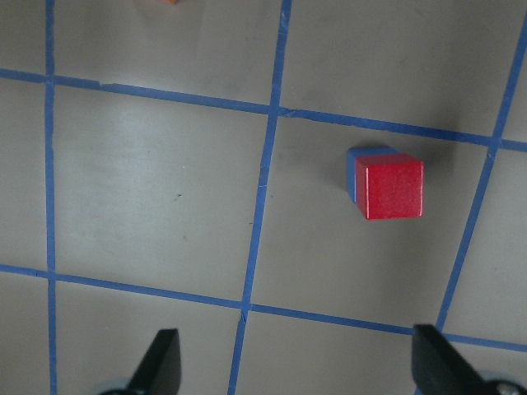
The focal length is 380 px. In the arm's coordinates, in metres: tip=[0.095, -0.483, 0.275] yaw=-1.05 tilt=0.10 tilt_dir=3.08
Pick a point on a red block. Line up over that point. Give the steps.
Red block: pixel (390, 178)
Spot straight below the gripper: (290, 199)
Error right in the image ≈ 0.086 m
Error up in the image ≈ 0.037 m
Image right, in the arm's axes = (cos(yaw), sin(yaw)) = (cos(-1.05), sin(-1.05)) = (0.498, -0.867)
Image up, in the arm's axes = (-sin(yaw), cos(yaw)) = (0.867, 0.498)
Move = error right * image right + error up * image up = 0.086 * (0.498, -0.867) + 0.037 * (0.867, 0.498) = (0.075, -0.056) m
New position = tip + move = (0.095, -0.483) + (0.075, -0.056) = (0.170, -0.539) m
Distance to move = sqrt(0.075^2 + (-0.056)^2) = 0.094 m
Lined up already (within 0.02 m)? 0.094 >= 0.02, so no
